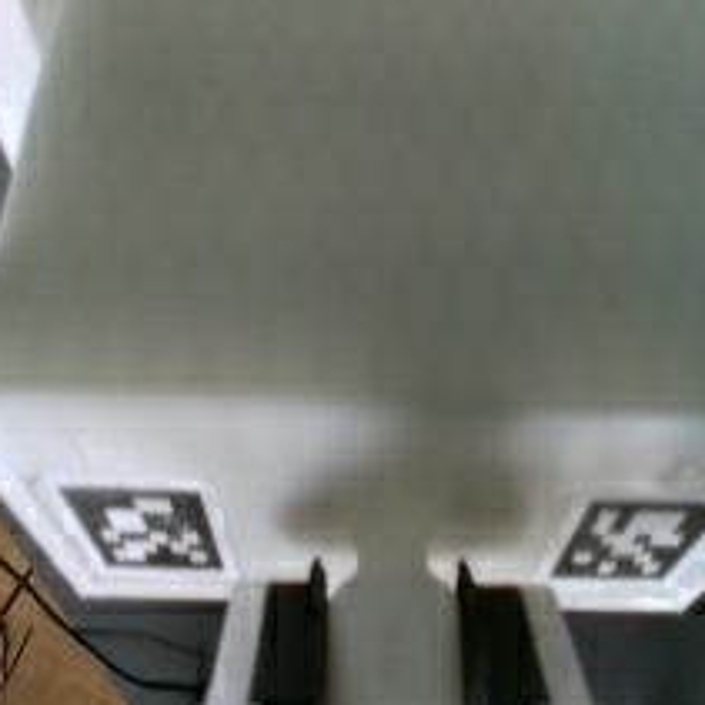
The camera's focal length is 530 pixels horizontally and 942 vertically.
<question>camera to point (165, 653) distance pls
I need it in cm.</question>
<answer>That's 40.4 cm.</answer>
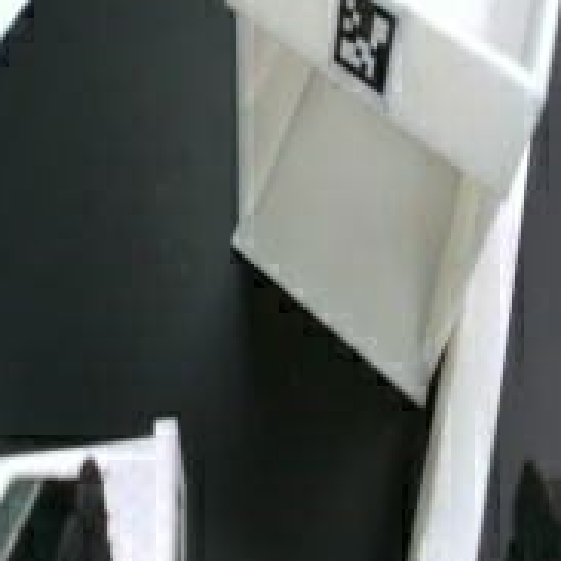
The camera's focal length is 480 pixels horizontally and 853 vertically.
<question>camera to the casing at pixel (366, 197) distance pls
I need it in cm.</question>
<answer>That's 28.1 cm.</answer>
